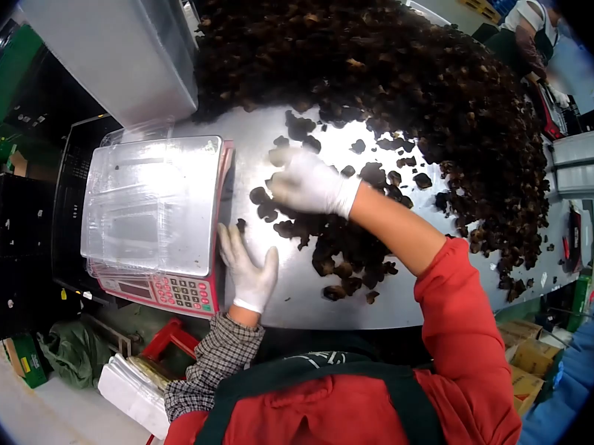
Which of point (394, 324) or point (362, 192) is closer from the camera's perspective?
point (362, 192)

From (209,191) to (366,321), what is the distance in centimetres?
37.6

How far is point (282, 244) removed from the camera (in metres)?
0.415

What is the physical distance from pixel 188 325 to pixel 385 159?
4.084 ft

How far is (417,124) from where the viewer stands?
1.400 ft

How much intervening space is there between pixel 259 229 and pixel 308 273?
0.122 metres

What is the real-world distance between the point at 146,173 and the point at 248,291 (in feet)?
0.855

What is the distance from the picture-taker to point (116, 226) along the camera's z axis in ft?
0.993

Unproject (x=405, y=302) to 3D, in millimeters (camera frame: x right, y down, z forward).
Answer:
(222, 161, 406)

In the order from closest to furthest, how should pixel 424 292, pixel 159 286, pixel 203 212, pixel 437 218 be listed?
1. pixel 424 292
2. pixel 203 212
3. pixel 159 286
4. pixel 437 218

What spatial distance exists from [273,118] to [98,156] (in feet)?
1.210

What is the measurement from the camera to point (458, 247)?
0.236 metres

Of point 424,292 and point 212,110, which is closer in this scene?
point 424,292

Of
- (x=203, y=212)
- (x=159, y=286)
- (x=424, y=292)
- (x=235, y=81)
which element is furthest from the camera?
(x=235, y=81)

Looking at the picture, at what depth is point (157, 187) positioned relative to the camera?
1.025ft

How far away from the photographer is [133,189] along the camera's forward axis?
309mm

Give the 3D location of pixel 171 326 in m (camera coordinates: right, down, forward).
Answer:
(-0.716, 0.601, 1.063)

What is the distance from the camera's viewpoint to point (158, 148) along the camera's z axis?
31.4cm

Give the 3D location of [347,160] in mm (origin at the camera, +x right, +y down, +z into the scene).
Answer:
(103, -124, 436)

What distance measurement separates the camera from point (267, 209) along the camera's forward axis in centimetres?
41.7

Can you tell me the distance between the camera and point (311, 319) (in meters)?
0.411

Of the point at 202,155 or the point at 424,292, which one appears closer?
the point at 424,292

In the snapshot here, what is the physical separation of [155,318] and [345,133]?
1.549 m
